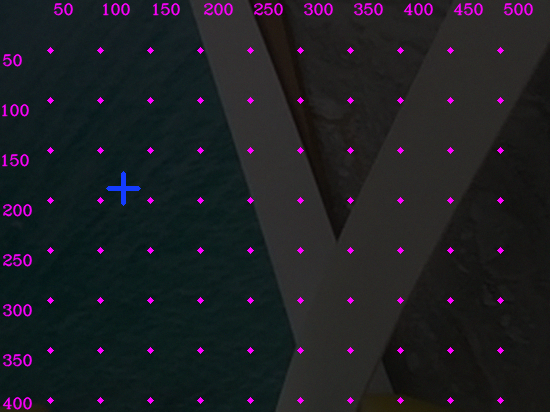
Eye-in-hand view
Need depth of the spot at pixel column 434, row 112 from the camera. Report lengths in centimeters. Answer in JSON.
{"estimate_cm": 13}

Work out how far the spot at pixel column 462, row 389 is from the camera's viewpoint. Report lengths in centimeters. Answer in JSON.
{"estimate_cm": 12}

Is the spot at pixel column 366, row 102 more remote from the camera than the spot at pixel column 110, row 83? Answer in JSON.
{"estimate": false}

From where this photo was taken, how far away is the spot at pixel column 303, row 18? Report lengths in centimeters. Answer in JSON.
{"estimate_cm": 15}

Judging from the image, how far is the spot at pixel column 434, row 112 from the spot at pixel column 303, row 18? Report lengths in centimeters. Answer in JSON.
{"estimate_cm": 4}

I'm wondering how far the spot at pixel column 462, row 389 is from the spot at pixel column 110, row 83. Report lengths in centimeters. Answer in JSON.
{"estimate_cm": 12}

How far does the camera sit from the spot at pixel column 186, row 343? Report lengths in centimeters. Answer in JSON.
{"estimate_cm": 16}

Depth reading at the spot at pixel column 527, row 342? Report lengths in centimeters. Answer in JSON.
{"estimate_cm": 12}

